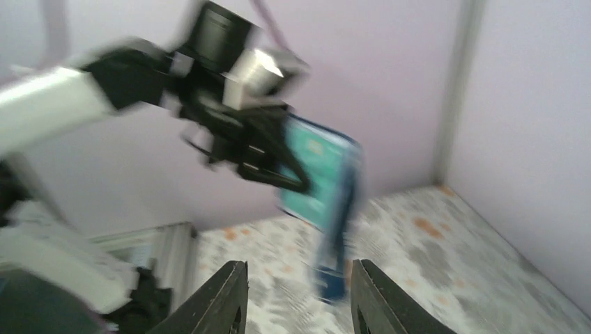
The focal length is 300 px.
- What distance separates point x=86, y=130 from the camera?
- 63.5 centimeters
- What's the z-distance of the teal card located at x=313, y=174 from the camera?
- 28.0 centimeters
- Which one is more in the foreground, the blurred holder located at x=341, y=209 or point x=517, y=280?
- the blurred holder located at x=341, y=209
- From where the camera stands, is point x=263, y=23 or point x=95, y=172 closer?
- point x=263, y=23
- How much distance separates the camera from point x=162, y=279?
- 66.4 centimeters
- What is the Euclidean distance between the teal card located at x=313, y=174 and the blurred holder located at x=341, y=209?
- 7.0 centimeters
- Point x=95, y=172 is how far from point x=233, y=30?
- 57.7 centimeters
- Guess how far point x=233, y=30 is from the lens.
- 30.6 centimeters
